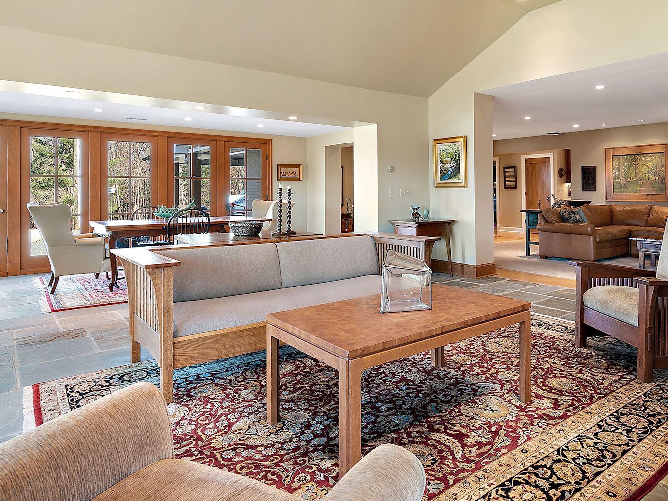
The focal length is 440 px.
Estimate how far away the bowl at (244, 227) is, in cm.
413.8
